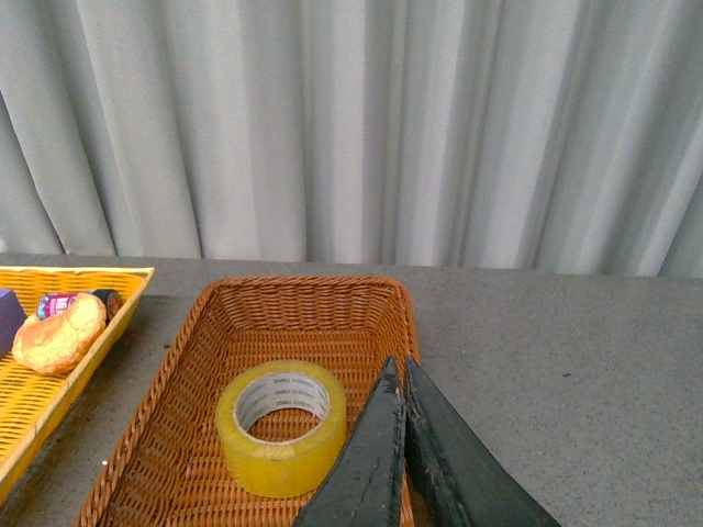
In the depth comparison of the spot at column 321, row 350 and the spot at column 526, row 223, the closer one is the spot at column 321, row 350.
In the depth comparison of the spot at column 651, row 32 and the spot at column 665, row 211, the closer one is the spot at column 651, row 32.
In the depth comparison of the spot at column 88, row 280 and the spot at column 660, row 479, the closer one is the spot at column 660, row 479.
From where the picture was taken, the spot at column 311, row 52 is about 569 mm away.
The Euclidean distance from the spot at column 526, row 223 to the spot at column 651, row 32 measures 277 mm.
